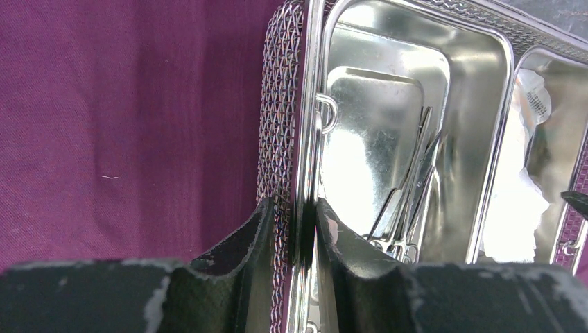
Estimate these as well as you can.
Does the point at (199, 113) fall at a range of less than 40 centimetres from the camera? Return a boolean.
True
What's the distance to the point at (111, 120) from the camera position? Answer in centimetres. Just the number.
14.5
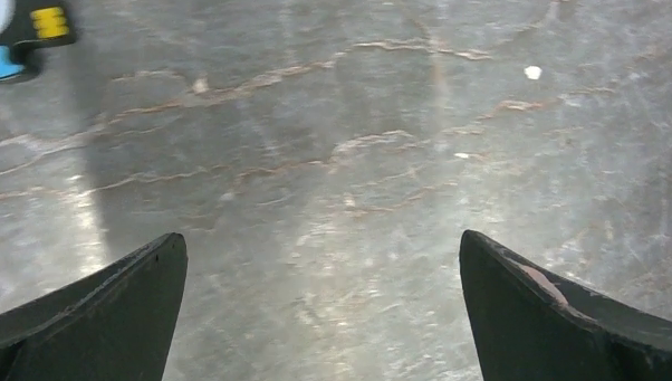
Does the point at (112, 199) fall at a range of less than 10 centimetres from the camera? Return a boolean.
False
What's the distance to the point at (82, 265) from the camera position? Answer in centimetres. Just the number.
18.4
